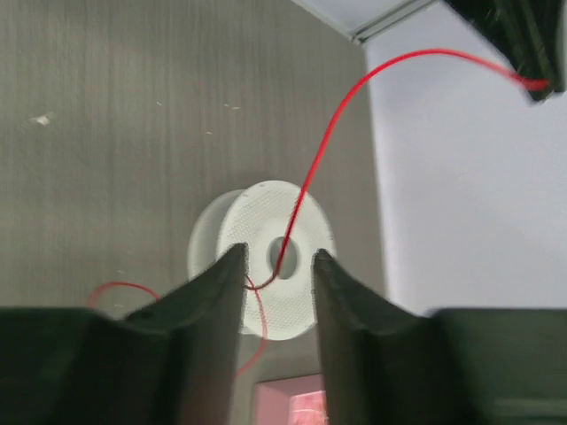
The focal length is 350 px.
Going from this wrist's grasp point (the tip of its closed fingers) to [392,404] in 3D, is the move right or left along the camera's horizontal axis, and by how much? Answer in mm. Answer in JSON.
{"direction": "right", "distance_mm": 20}

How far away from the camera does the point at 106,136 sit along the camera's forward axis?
37.2 centimetres

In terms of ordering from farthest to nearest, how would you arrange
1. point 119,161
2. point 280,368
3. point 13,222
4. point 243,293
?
point 280,368 > point 119,161 > point 13,222 > point 243,293

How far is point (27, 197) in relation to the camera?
1.038 ft

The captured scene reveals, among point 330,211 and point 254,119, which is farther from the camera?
point 330,211

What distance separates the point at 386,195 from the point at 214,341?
72.3cm

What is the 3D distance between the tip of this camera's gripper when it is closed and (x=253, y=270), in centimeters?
25.9

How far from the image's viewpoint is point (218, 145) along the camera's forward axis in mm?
471

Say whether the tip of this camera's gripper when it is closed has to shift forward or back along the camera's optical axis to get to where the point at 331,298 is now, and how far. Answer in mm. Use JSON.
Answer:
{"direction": "back", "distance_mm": 56}

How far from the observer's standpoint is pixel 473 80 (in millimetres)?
653

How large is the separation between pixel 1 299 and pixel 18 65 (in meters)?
0.216

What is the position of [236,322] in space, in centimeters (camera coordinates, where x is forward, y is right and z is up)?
(12.1, -1.7, -3.9)

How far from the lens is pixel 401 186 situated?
74.5 centimetres

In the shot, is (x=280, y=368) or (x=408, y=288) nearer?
(x=280, y=368)

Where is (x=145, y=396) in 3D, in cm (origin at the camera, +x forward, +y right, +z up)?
(5.2, -2.1, -2.8)

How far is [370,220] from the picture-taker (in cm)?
70.7

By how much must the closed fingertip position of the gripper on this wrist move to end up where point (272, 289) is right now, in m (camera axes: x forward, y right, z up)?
(0.267, -0.012, -0.075)

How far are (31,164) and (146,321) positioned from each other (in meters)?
0.336

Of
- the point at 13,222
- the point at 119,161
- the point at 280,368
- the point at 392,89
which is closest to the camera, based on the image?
the point at 13,222

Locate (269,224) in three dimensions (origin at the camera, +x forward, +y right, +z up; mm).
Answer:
(428, -19, -15)

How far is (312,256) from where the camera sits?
473 mm

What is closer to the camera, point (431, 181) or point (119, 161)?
point (119, 161)

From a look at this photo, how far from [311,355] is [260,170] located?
297 mm

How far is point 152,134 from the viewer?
1.338ft

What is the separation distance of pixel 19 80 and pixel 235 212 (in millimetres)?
242

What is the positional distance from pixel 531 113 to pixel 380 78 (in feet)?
1.067

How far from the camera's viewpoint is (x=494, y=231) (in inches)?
24.10
